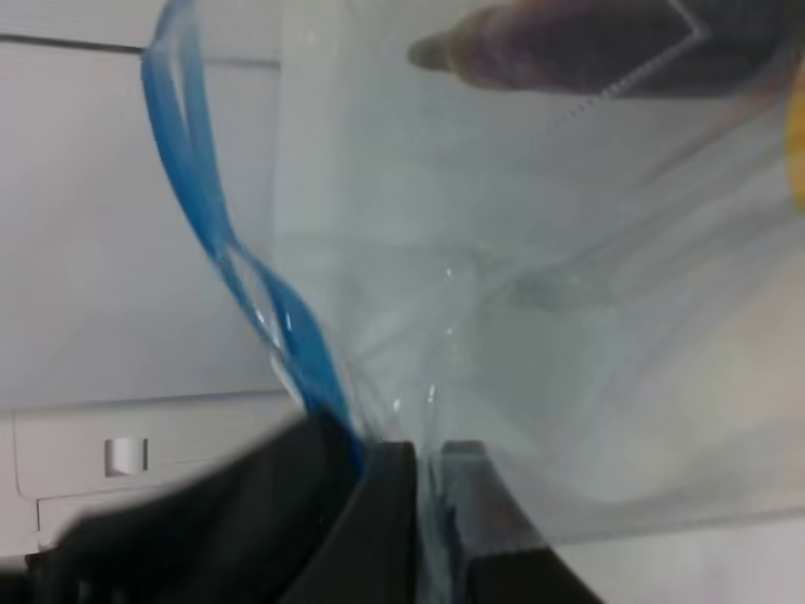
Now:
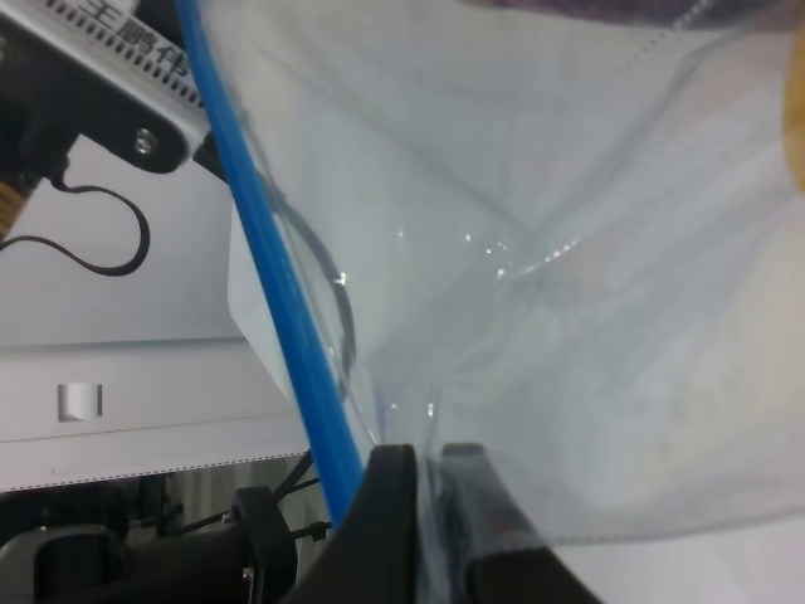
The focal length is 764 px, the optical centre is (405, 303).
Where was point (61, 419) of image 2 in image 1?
[107, 474]
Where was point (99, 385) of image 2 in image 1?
[145, 439]
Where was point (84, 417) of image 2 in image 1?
[130, 471]
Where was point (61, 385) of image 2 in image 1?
[108, 440]
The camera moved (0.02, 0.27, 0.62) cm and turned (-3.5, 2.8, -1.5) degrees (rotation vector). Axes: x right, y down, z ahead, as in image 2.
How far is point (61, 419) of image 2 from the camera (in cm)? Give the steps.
In image 1: (107, 474)
Lens distortion: small
With the camera's turn undone = (107, 474) rotated by (3.5, -2.8, 1.5) degrees = (63, 420)
Shift in x = 63 - 61 = 2 px, too small to triangulate
Estimated depth ≈ 138.3 cm
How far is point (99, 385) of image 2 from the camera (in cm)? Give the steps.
In image 1: (145, 439)
Lens distortion: small
With the camera's turn undone = (145, 439) rotated by (3.5, -2.8, 1.5) degrees = (102, 386)
Shift in x = 102 - 99 = 3 px, too small to triangulate
Estimated depth ≈ 138.6 cm
